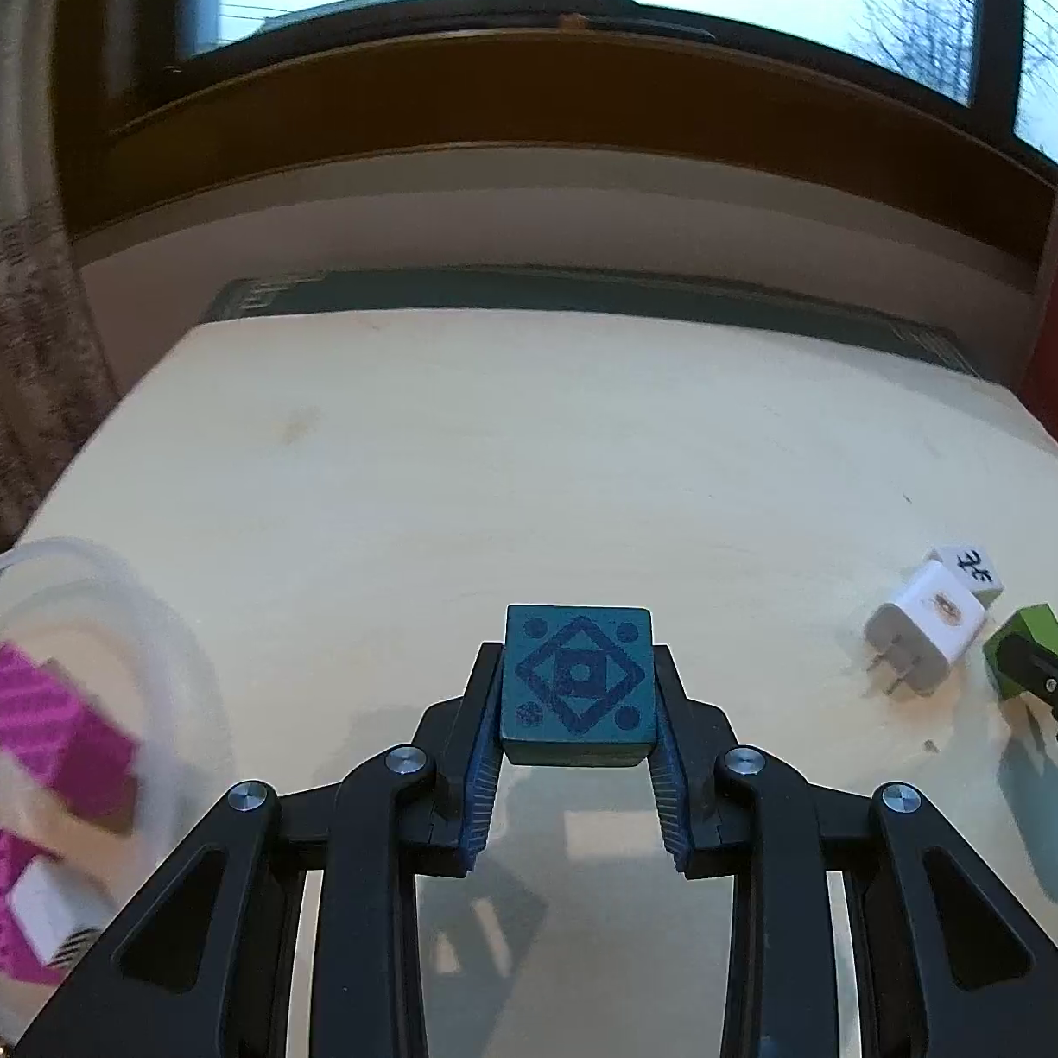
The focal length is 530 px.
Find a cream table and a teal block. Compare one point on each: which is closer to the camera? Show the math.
Cream table: at (571, 453), depth ≈ 26.1 cm
Teal block: at (578, 687), depth ≈ 9.6 cm
Compare the depths: 9.6 < 26.1
Closer to the camera: teal block
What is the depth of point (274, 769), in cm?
14.2
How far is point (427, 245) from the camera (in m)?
0.43
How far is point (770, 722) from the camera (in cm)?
16.6
